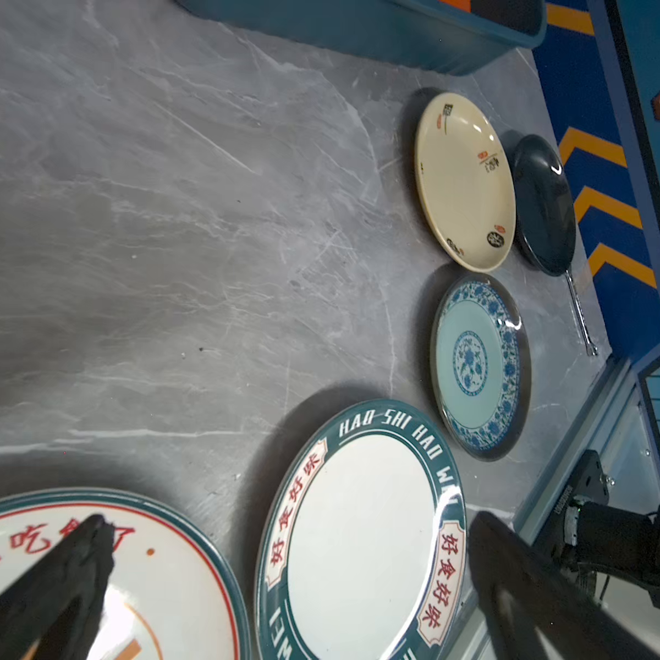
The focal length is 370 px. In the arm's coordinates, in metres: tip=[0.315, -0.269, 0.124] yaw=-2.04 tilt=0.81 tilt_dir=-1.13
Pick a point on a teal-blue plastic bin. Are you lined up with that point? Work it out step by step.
Teal-blue plastic bin: at (412, 33)
Going straight down, the gripper lands at: (167, 462)
Error right in the image ≈ 0.138 m
Error up in the image ≈ 0.255 m
Image right, in the arm's axes = (cos(yaw), sin(yaw)) = (cos(-2.04), sin(-2.04)) = (-0.452, -0.892)
Image up, in the arm's axes = (-sin(yaw), cos(yaw)) = (0.892, -0.452)
Move = error right × image right + error up × image up = 0.138 × (-0.452, -0.892) + 0.255 × (0.892, -0.452) = (0.165, -0.238) m
New position = tip + move = (0.315, -0.269) + (0.165, -0.238) = (0.480, -0.507) m
Distance to move = √(0.165² + (-0.238)²) = 0.290 m
Lined up (within 0.02 m)? 0.290 ≥ 0.02, so no
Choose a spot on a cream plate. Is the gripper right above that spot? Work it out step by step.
Cream plate: at (464, 177)
Going straight down, the gripper lands at: (167, 462)
Error right in the image ≈ 0.278 m
Error up in the image ≈ 0.223 m
Image right, in the arm's axes = (cos(yaw), sin(yaw)) = (cos(-2.04), sin(-2.04)) = (-0.452, -0.892)
Image up, in the arm's axes = (-sin(yaw), cos(yaw)) = (0.892, -0.452)
Move = error right × image right + error up × image up = 0.278 × (-0.452, -0.892) + 0.223 × (0.892, -0.452) = (0.073, -0.349) m
New position = tip + move = (0.315, -0.269) + (0.073, -0.349) = (0.388, -0.618) m
Distance to move = √(0.073² + (-0.349)²) = 0.357 m
Lined up (within 0.02 m)? 0.357 ≥ 0.02, so no
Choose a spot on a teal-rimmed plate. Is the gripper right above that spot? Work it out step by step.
Teal-rimmed plate: at (478, 353)
Going straight down, the gripper lands at: (167, 462)
Error right in the image ≈ 0.281 m
Error up in the image ≈ 0.060 m
Image right, in the arm's axes = (cos(yaw), sin(yaw)) = (cos(-2.04), sin(-2.04)) = (-0.452, -0.892)
Image up, in the arm's axes = (-sin(yaw), cos(yaw)) = (0.892, -0.452)
Move = error right × image right + error up × image up = 0.281 × (-0.452, -0.892) + 0.060 × (0.892, -0.452) = (-0.073, -0.278) m
New position = tip + move = (0.315, -0.269) + (-0.073, -0.278) = (0.242, -0.547) m
Distance to move = √((-0.073)² + (-0.278)²) = 0.287 m
Lined up (within 0.02 m)? 0.287 ≥ 0.02, so no
